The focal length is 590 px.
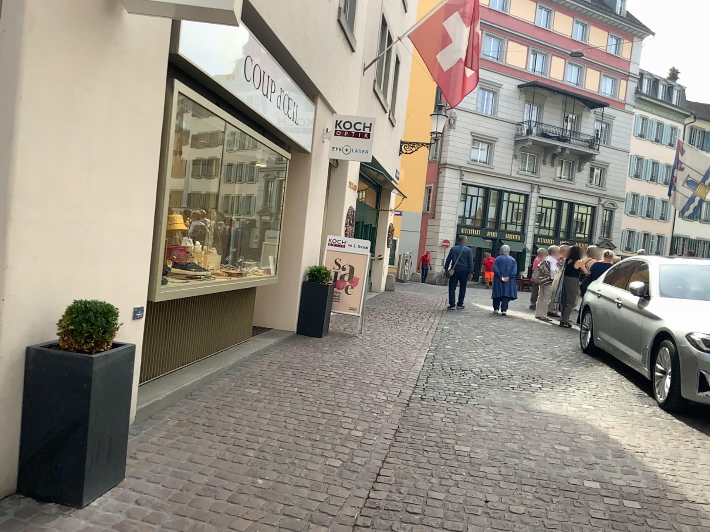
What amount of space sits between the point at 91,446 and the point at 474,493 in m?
1.98

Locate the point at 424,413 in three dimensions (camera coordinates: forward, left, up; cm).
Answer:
(473, -60, -118)

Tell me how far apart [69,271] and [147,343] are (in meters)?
1.45

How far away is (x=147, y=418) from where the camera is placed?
12.6 ft

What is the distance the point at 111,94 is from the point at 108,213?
25.0 inches

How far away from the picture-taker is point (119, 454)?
2932 mm

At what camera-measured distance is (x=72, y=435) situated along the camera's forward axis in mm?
2662

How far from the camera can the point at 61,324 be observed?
9.18 feet

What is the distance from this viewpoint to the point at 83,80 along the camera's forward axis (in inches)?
114

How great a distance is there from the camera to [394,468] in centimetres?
353

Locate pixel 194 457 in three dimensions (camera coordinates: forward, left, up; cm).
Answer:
(335, 88, -108)

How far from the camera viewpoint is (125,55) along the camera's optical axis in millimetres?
3229

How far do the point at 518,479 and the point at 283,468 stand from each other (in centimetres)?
137

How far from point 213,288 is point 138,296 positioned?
1.11m

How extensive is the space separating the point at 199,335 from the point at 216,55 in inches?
88.7

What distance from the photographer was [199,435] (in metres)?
3.68

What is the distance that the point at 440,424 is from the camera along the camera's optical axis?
14.6 ft

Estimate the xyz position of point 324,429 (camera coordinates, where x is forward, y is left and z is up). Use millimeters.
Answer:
(4098, 173, -1135)
